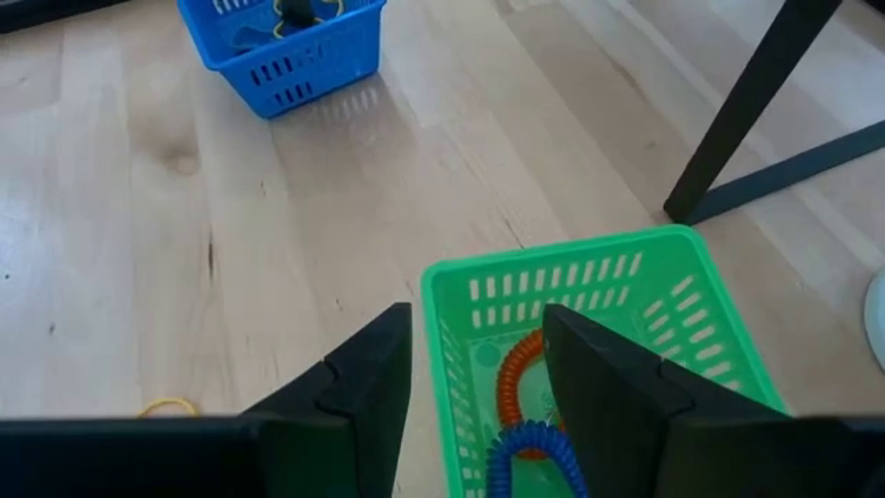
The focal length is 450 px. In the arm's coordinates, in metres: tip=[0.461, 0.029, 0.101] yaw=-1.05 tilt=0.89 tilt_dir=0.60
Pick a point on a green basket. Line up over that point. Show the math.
Green basket: at (638, 278)
Spot straight below the gripper: (487, 407)
Offset right in the image ≈ 0.070 m
Offset up in the image ≈ 0.049 m
Image right, in the arm's axes = (cos(yaw), sin(yaw)) = (cos(-1.05), sin(-1.05)) = (0.498, -0.867)
Image up, in the arm's axes = (-sin(yaw), cos(yaw)) = (0.867, 0.498)
Move = offset right × image right + offset up × image up = 0.070 × (0.498, -0.867) + 0.049 × (0.867, 0.498) = (0.077, -0.036) m
New position = tip + move = (0.461, 0.029) + (0.077, -0.036) = (0.538, -0.007) m
Distance to move = √(0.077² + (-0.036)²) = 0.085 m
Lined up to begin with (within 0.02 m)? 0.085 ≥ 0.02, so no
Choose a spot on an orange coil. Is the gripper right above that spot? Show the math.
Orange coil: at (523, 354)
Spot straight below the gripper: (487, 407)
Offset right in the image ≈ 0.018 m
Offset up in the image ≈ 0.021 m
Image right, in the arm's axes = (cos(yaw), sin(yaw)) = (cos(-1.05), sin(-1.05)) = (0.498, -0.867)
Image up, in the arm's axes = (-sin(yaw), cos(yaw)) = (0.867, 0.498)
Move = offset right × image right + offset up × image up = 0.018 × (0.498, -0.867) + 0.021 × (0.867, 0.498) = (0.027, -0.005) m
New position = tip + move = (0.461, 0.029) + (0.027, -0.005) = (0.488, 0.024) m
Distance to move = √(0.027² + (-0.005)²) = 0.027 m
Lined up (within 0.02 m)? 0.027 ≥ 0.02, so no
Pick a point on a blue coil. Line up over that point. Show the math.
Blue coil: at (530, 435)
Spot straight below the gripper: (487, 407)
Offset right in the image ≈ 0.016 m
Offset up in the image ≈ -0.015 m
Image right, in the arm's axes = (cos(yaw), sin(yaw)) = (cos(-1.05), sin(-1.05)) = (0.498, -0.867)
Image up, in the arm's axes = (-sin(yaw), cos(yaw)) = (0.867, 0.498)
Move = offset right × image right + offset up × image up = 0.016 × (0.498, -0.867) + (-0.015) × (0.867, 0.498) = (-0.005, -0.021) m
New position = tip + move = (0.461, 0.029) + (-0.005, -0.021) = (0.456, 0.008) m
Distance to move = √((-0.005)² + (-0.021)²) = 0.022 m
Lined up to begin with (within 0.02 m)? 0.022 ≥ 0.02, so no
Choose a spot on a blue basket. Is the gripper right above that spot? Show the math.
Blue basket: at (281, 74)
Spot straight below the gripper: (487, 407)
Offset right in the image ≈ -0.117 m
Offset up in the image ≈ 0.193 m
Image right, in the arm's axes = (cos(yaw), sin(yaw)) = (cos(-1.05), sin(-1.05)) = (0.498, -0.867)
Image up, in the arm's axes = (-sin(yaw), cos(yaw)) = (0.867, 0.498)
Move = offset right × image right + offset up × image up = -0.117 × (0.498, -0.867) + 0.193 × (0.867, 0.498) = (0.109, 0.198) m
New position = tip + move = (0.461, 0.029) + (0.109, 0.198) = (0.570, 0.227) m
Distance to move = √(0.109² + 0.198²) = 0.226 m
Lined up (within 0.02 m)? 0.226 ≥ 0.02, so no
